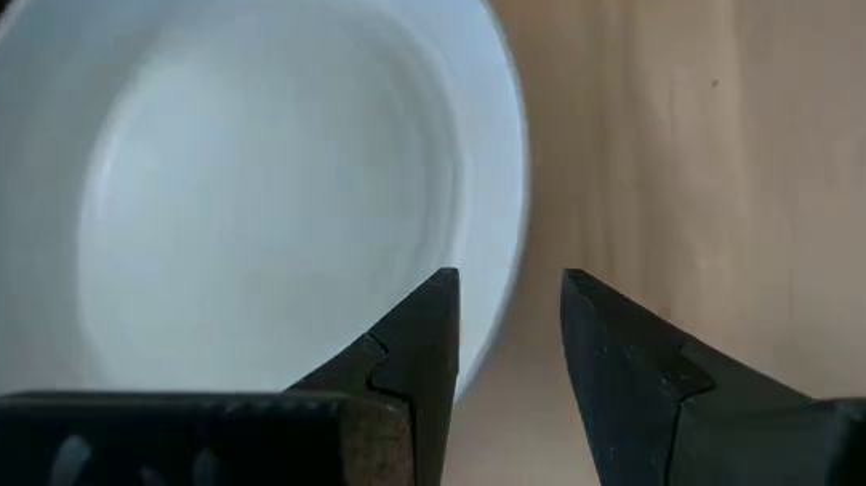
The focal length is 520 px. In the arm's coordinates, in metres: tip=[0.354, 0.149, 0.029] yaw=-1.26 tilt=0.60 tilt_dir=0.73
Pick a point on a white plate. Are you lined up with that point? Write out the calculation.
White plate: at (239, 143)
Spot straight below the gripper: (542, 295)
Gap right in the picture: about -0.100 m
Gap up in the picture: about 0.051 m
Picture right, in the arm's axes = (cos(yaw), sin(yaw)) = (cos(-1.26), sin(-1.26)) = (0.306, -0.952)
Picture up, in the arm's axes = (-sin(yaw), cos(yaw)) = (0.952, 0.306)
Move = gap right * picture right + gap up * picture up = -0.100 * (0.306, -0.952) + 0.051 * (0.952, 0.306) = (0.018, 0.111) m
Goal = tip + move = (0.354, 0.149) + (0.018, 0.111) = (0.372, 0.260) m
Length of the move = sqrt(0.018^2 + 0.111^2) = 0.112 m
Lined up (within 0.02 m)? 0.112 >= 0.02, so no
